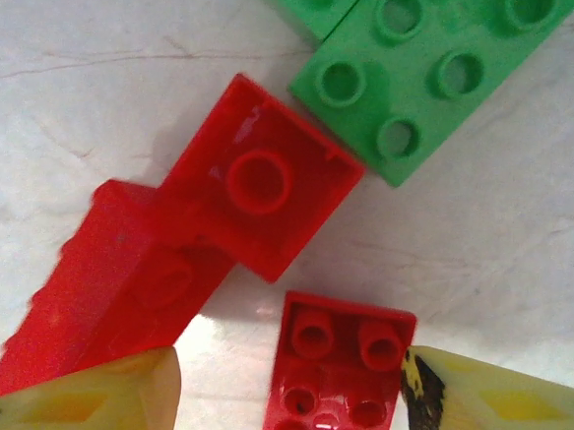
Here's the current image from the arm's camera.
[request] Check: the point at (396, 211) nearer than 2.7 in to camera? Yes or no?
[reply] no
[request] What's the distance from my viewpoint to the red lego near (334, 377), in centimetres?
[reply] 9.8 cm
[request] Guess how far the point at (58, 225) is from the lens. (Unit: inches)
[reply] 4.3 in
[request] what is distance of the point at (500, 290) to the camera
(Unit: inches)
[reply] 4.1 in
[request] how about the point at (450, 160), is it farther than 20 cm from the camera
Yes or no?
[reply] no
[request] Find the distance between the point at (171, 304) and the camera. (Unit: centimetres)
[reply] 9.2 cm
